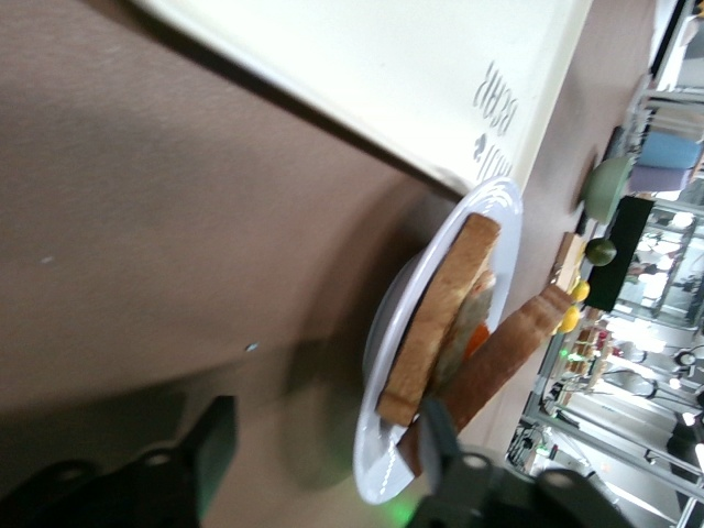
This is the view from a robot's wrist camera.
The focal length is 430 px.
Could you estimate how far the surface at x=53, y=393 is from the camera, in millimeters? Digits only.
109

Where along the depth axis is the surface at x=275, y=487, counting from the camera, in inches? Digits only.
8.5

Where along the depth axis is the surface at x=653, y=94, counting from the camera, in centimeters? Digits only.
100.1

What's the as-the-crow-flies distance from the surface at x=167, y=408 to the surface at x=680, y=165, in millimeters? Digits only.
1175

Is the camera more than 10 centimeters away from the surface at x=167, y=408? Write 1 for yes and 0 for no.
1

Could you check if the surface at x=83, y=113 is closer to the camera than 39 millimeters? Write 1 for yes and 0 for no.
0

